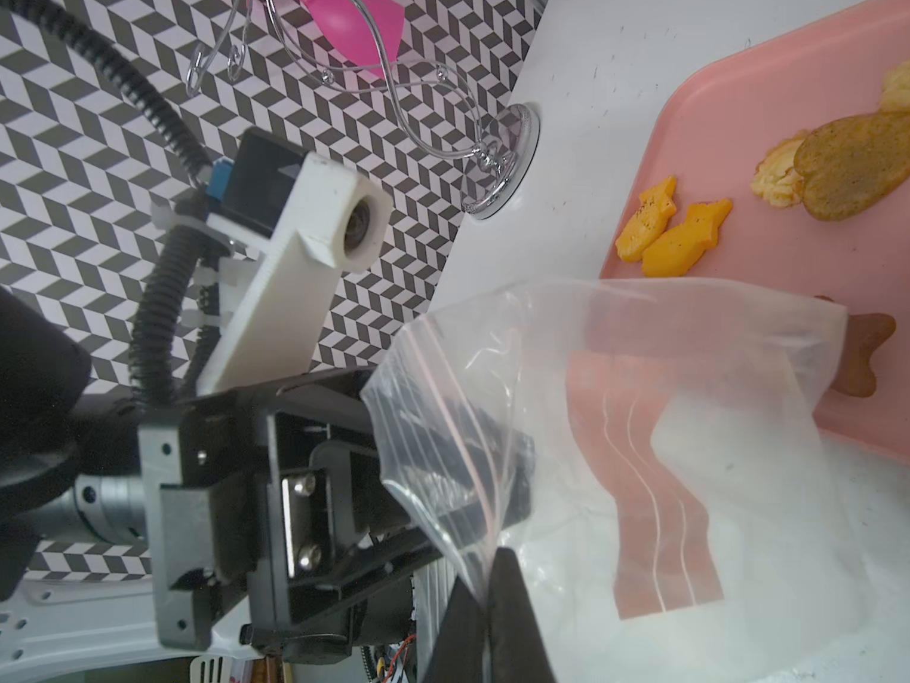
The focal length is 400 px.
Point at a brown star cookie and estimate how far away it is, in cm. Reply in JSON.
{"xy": [863, 353], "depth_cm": 17.7}
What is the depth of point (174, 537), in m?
0.113
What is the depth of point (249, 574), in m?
0.124
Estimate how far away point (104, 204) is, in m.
0.483
